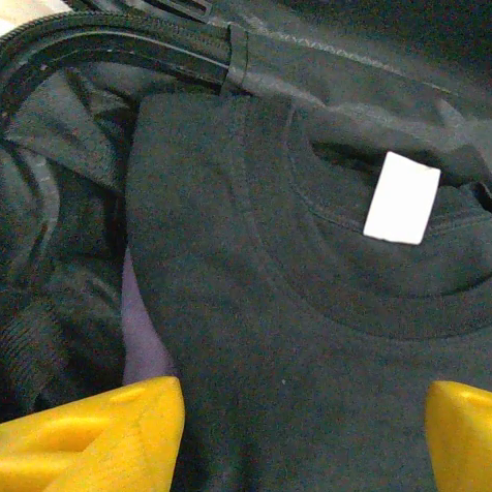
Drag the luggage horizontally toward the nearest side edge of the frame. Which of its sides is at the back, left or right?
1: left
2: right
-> 1
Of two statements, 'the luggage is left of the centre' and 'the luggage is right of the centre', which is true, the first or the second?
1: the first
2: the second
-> 2
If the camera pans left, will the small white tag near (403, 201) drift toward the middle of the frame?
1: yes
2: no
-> 2
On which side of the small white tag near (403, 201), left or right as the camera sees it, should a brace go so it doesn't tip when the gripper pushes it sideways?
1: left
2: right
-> 2
